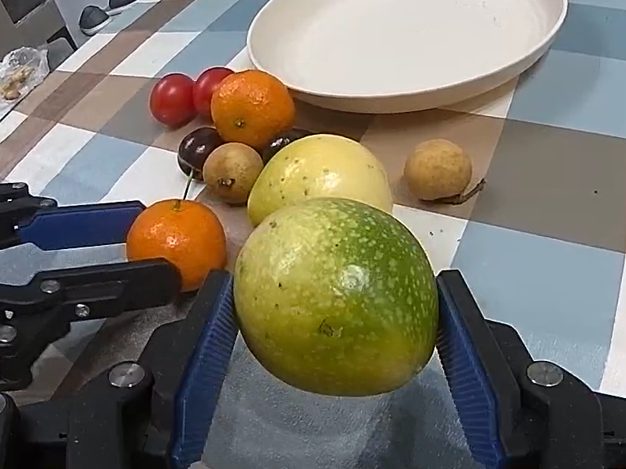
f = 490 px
[request] More than 2 centimeters wide: is that true of the green-yellow fruit at (337, 295)? Reply YES or NO.
[reply] YES
